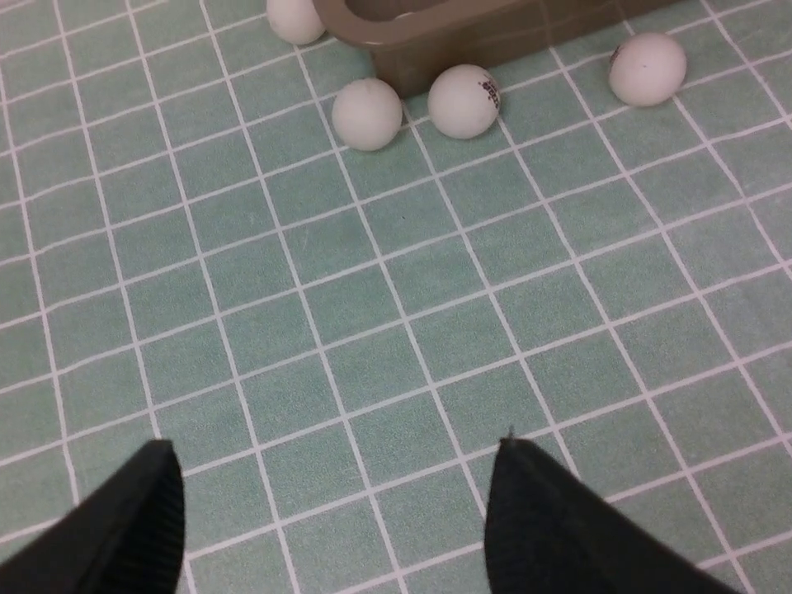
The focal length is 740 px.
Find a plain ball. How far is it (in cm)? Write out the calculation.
Location: (649, 63)
Endpoints: (610, 69), (685, 69)
Apparent size = 685 − 610 = 75 px
Physical size ≈ 3.9 cm
Depth = focal length × physical size / apparent size = 740 × 3.9 / 75 = 38.5 cm
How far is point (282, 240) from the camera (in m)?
0.421
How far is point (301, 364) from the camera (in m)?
0.390
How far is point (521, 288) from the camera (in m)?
0.391
